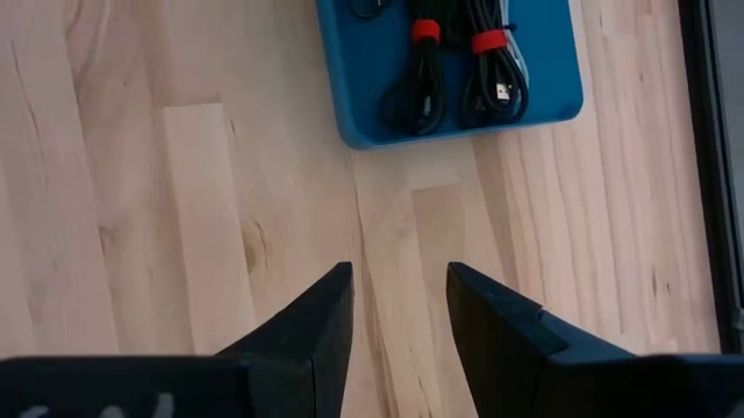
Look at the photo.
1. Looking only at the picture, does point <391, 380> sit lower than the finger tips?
yes
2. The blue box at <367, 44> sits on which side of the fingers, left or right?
left
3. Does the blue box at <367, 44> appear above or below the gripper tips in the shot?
above
